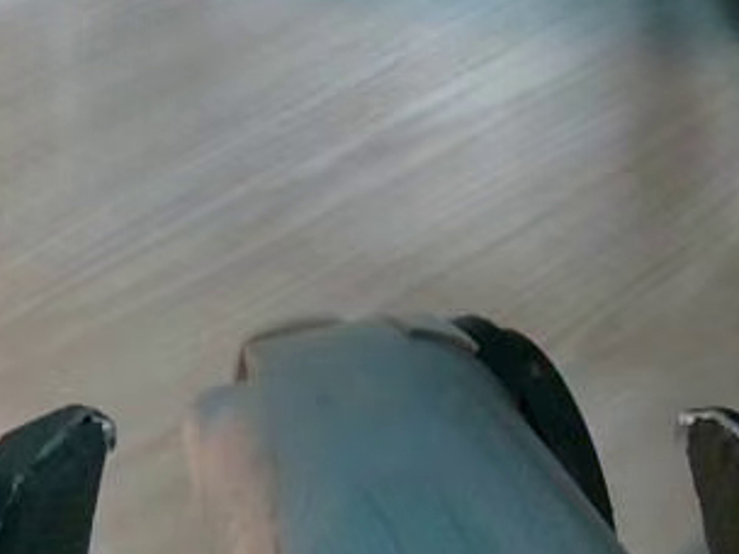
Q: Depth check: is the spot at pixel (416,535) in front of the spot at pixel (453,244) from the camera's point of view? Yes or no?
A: Yes.
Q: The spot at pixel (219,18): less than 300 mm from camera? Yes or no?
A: No.
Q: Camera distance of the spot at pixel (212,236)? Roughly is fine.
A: 469 mm.
